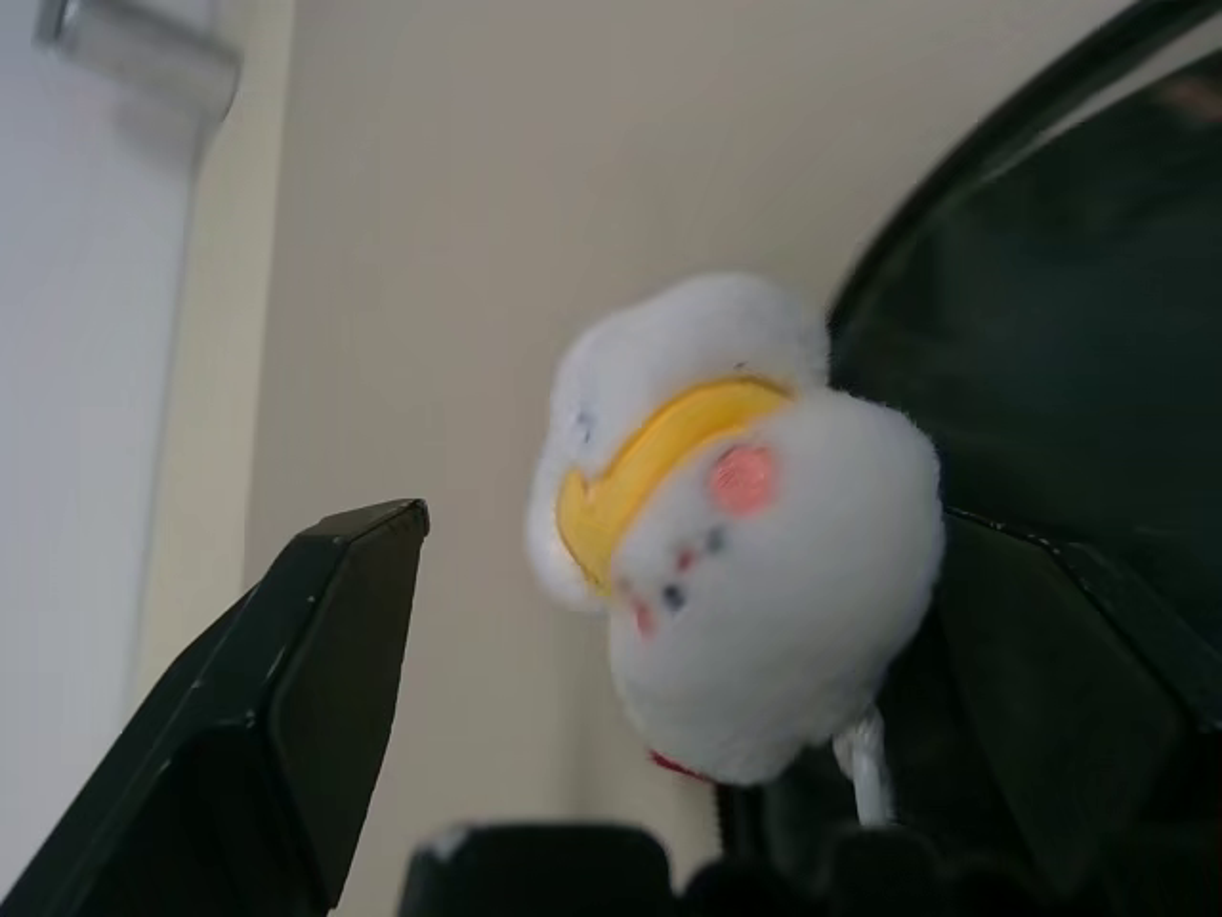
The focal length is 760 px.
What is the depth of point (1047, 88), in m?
0.105
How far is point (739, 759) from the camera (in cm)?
9.2
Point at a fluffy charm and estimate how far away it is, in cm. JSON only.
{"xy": [736, 575], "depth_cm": 8.4}
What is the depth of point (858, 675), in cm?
8.5
